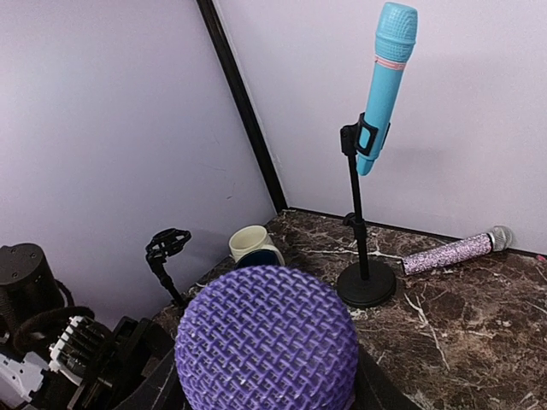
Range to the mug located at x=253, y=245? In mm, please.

About 647 mm from the camera.

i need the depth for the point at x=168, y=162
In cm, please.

Close to 67.9 cm.

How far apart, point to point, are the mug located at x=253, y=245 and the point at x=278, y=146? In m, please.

Estimated: 0.307 m.

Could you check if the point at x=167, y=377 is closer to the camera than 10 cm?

Yep

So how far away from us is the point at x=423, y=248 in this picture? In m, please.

Depth: 0.543 m.

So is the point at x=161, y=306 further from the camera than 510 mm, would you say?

Yep

